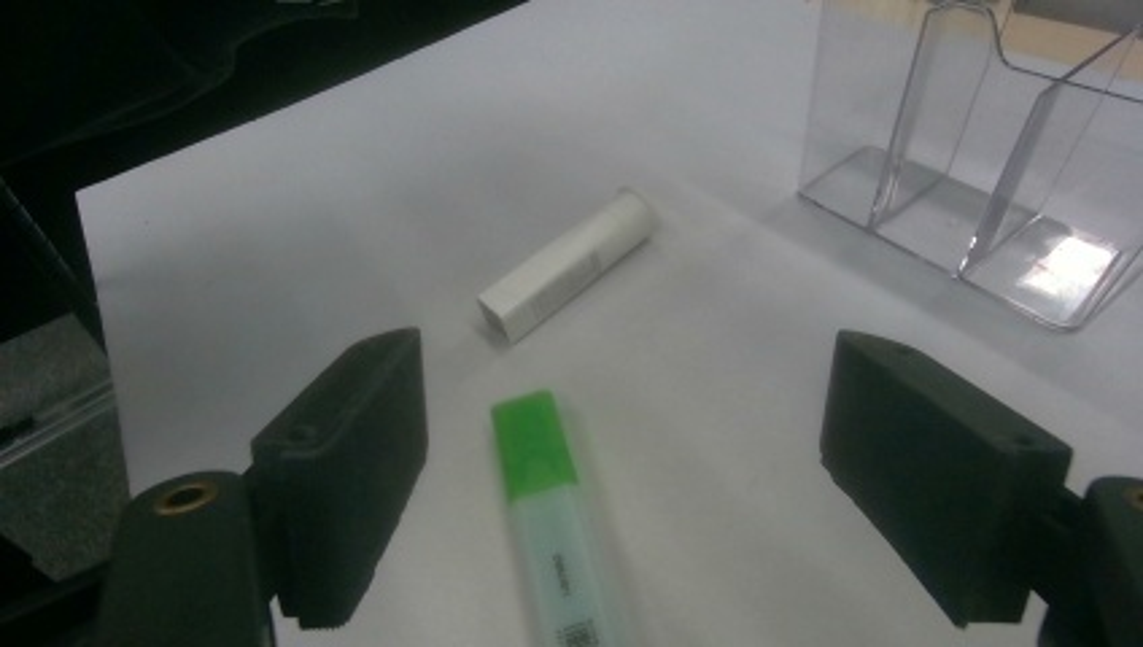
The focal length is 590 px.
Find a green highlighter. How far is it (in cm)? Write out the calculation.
Location: (540, 478)
Edges: (515, 535), (582, 517)
Span in the image = √((582 − 515)² + (535 − 517)²) = 69 px
Real span ≈ 2.2 cm
Distance = focal length × real span / span in the image = 590 × 2.2 / 69 = 18.8 cm
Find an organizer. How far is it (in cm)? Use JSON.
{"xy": [974, 157], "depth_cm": 20.4}
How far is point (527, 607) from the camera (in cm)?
18.0
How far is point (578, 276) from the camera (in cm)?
25.6
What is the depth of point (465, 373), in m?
0.246
